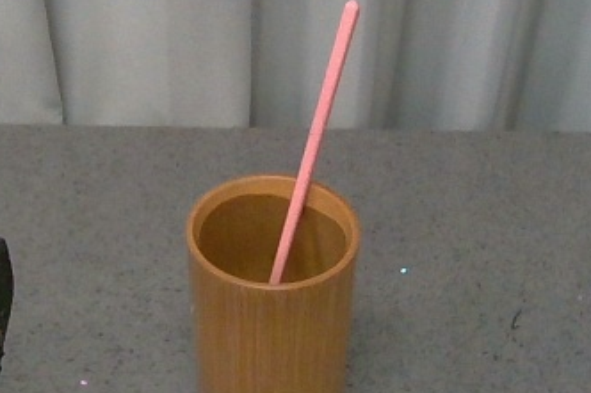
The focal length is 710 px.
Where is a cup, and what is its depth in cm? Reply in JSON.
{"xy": [269, 340], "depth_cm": 32.1}
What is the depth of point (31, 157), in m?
0.60
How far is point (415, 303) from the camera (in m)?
0.47
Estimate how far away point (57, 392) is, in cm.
40.6
